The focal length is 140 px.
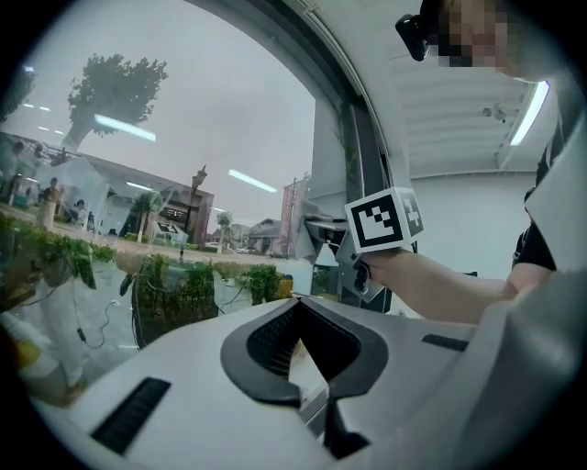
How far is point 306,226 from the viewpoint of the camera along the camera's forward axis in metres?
0.256

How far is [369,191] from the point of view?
0.732m

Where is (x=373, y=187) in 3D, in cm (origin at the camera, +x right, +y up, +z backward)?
(45.4, 25.9, -72.1)

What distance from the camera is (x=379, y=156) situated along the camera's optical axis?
734mm

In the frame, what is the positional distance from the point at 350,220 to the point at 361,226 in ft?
0.046

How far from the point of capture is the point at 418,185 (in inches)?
76.38

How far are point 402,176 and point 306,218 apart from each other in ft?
5.886

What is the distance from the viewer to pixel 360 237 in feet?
0.464

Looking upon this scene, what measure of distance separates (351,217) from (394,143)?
1919 millimetres

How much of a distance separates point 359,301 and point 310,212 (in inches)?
25.02

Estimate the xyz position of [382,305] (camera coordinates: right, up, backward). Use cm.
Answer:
(43.9, -37.0, -58.8)

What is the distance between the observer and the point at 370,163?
75.3cm

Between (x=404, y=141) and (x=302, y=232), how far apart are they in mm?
1999

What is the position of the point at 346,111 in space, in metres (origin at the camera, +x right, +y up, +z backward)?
(0.425, 1.014, -0.902)

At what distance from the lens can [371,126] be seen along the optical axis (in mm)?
794

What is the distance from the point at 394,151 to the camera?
1387 mm

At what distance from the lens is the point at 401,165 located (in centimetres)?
136.9

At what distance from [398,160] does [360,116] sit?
0.952 meters
